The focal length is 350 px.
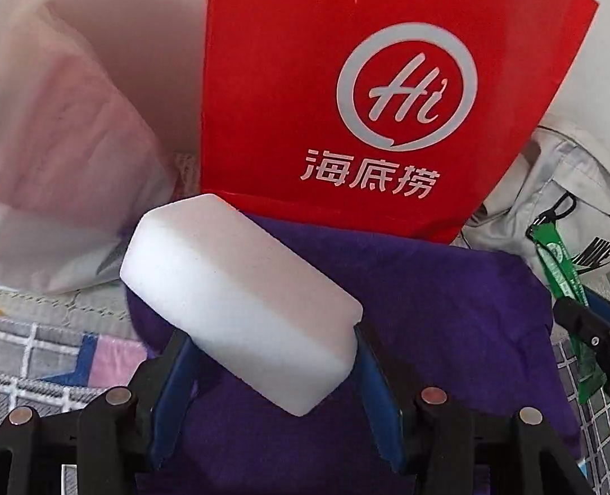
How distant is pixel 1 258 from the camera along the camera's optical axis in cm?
13.3

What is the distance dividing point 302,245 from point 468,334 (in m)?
0.166

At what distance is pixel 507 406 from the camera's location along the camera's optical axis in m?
0.239

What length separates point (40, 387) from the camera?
0.163 metres

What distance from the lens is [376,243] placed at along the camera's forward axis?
10.46 inches

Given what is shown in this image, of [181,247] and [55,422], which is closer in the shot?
[55,422]

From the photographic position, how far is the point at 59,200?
0.446 ft

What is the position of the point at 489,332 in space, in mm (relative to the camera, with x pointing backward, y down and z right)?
(-277, 78, 170)

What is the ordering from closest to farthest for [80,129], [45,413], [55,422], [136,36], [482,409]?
[55,422] < [80,129] < [45,413] < [136,36] < [482,409]

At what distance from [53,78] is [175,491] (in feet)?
0.676

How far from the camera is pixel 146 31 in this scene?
0.214m

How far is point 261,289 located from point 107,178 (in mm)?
122

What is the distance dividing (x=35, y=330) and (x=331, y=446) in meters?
0.215

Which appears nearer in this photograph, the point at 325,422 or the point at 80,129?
the point at 80,129

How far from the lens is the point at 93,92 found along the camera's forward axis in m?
0.137

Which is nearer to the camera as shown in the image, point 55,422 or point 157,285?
point 55,422

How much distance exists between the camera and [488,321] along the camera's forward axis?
0.284 meters

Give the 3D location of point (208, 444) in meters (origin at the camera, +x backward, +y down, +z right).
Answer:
(-0.173, 0.116, -0.054)

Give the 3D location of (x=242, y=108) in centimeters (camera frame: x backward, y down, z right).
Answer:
(-18.1, -7.8, -3.4)

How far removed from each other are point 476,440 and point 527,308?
274 mm

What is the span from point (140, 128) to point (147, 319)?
0.379 feet

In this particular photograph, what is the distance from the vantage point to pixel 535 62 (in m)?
0.153

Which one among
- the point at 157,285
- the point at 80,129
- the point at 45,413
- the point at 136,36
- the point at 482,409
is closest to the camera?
the point at 157,285
